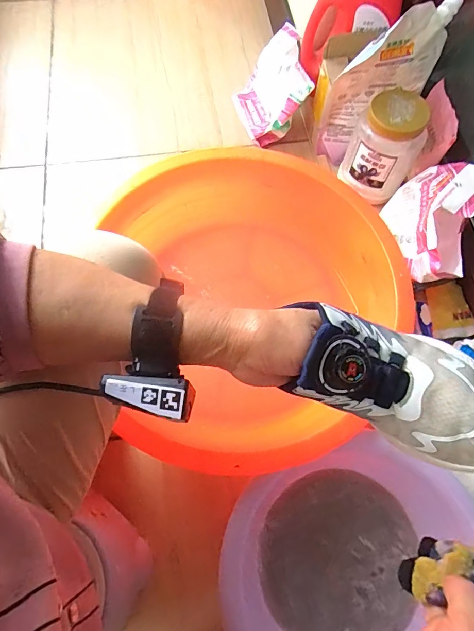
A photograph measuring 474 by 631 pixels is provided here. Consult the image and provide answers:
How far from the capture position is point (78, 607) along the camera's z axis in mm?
285

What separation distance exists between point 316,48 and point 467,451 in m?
0.798

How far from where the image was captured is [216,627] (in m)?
0.512

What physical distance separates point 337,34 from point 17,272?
2.486 feet

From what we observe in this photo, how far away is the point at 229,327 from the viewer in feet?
0.889

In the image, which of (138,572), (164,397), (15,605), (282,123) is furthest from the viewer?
(282,123)

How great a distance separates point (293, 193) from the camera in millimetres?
710

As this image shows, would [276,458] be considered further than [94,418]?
Yes

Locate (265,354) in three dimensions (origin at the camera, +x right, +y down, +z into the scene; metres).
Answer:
(0.020, 0.028, 0.266)

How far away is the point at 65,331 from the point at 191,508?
42.8 centimetres

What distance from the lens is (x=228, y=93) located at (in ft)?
3.114

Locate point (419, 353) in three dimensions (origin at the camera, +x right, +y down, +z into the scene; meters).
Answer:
(0.140, 0.029, 0.283)

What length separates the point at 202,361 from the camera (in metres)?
0.289

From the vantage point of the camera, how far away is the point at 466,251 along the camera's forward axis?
58.4 centimetres

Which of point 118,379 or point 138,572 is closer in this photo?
point 118,379

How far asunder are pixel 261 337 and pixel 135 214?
0.501 metres

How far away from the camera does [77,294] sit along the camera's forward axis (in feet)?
0.883

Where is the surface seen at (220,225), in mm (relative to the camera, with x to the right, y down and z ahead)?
(-33, -183, 744)

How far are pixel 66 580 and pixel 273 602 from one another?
1.126ft

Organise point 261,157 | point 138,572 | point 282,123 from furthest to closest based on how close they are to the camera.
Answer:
1. point 282,123
2. point 261,157
3. point 138,572

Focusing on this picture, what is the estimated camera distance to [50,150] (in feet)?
2.735

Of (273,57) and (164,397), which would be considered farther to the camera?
(273,57)

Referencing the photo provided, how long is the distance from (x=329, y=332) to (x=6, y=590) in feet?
0.765
